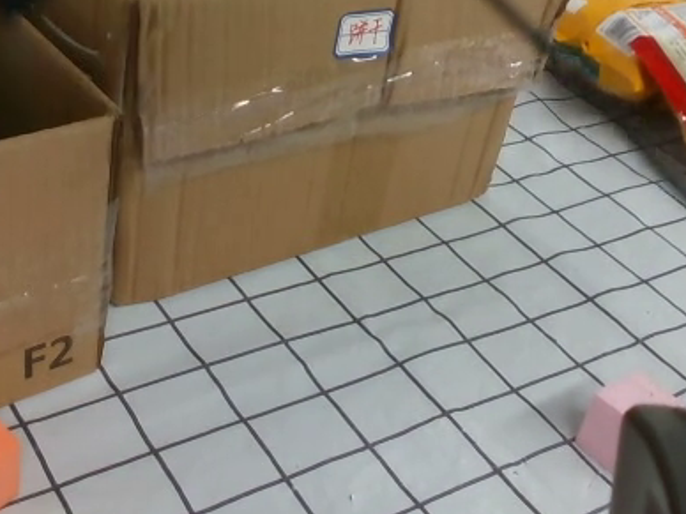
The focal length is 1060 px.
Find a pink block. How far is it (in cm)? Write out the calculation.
Position in the image: (600, 428)
Endpoints: (586, 451), (655, 385)
Apparent size = √((655 - 586)² + (451 - 385)²) = 95 px
Real size ≈ 4.7 cm
Depth = focal length × real size / apparent size = 1060 × 4.7 / 95 = 52.4 cm
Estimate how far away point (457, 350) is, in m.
0.588
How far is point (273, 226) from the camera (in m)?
0.606
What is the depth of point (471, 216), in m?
0.701
